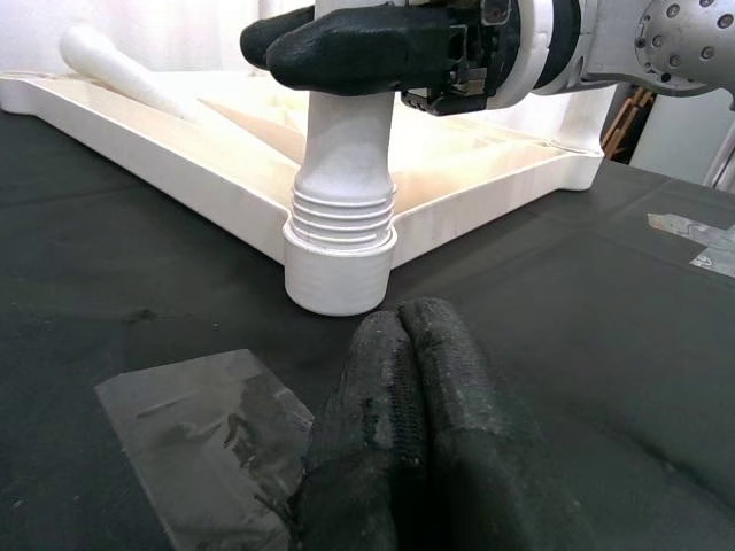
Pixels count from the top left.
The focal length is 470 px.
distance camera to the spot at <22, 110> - 18.2 in
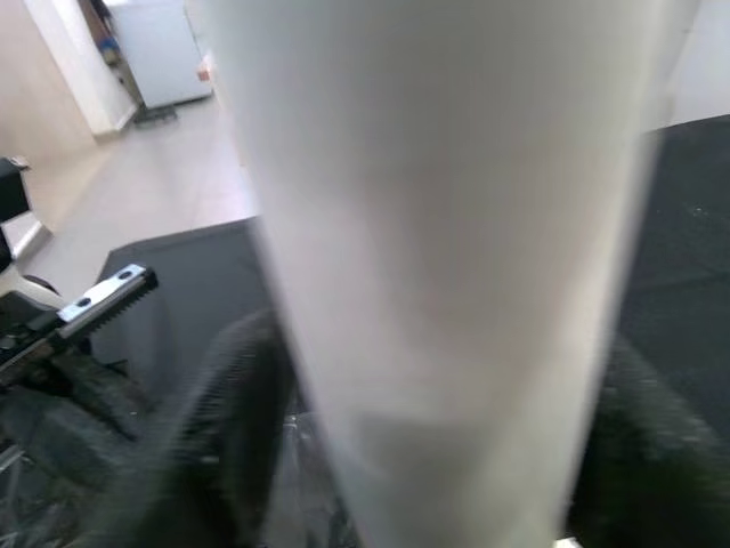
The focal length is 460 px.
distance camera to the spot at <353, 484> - 2.7 in
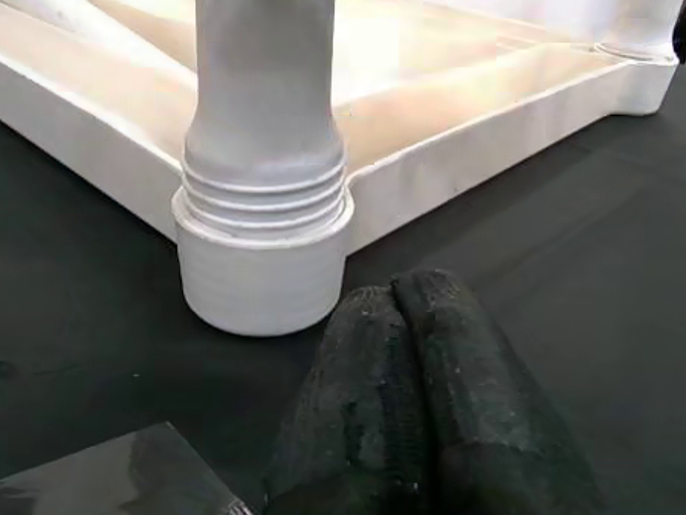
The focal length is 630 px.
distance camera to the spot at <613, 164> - 14.4 in
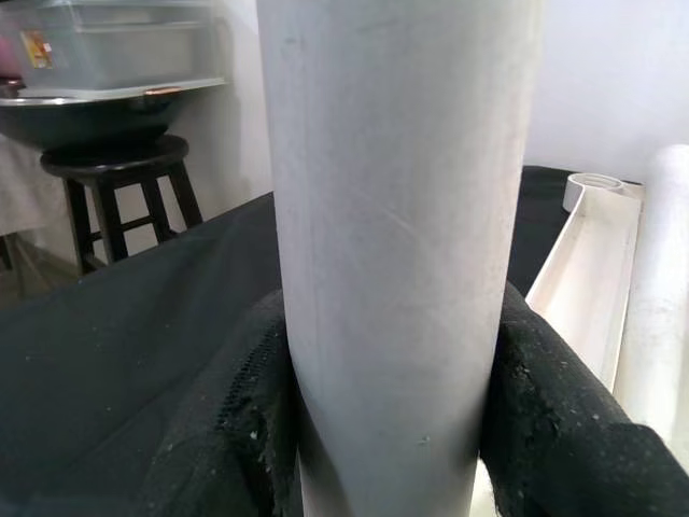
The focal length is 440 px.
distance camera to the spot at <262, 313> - 2.9 in
